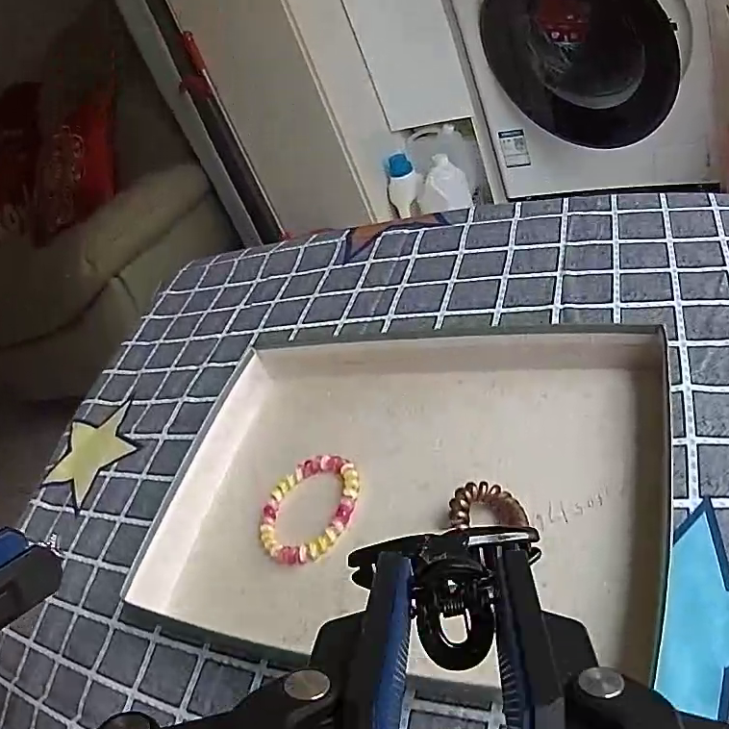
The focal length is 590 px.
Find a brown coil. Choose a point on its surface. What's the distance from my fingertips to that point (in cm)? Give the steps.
Where the fingertips would meet: at (452, 586), depth ≈ 12.9 cm
Brown coil: at (476, 493), depth ≈ 30.0 cm
Forward = object depth − fingertip depth = 30.0 − 12.9 = 17.1 cm
Right of the fingertips ≈ 1.4 cm
Down from the fingertips ≈ 0.0 cm
Distance = √(forward² + right² + down²) = √(17.1² + 1.4² + 0.0²) = 17.2 cm
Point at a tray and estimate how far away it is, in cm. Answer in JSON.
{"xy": [557, 414], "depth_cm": 34.1}
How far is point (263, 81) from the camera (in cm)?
103.8
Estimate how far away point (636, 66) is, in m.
1.02
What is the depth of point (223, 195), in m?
1.34
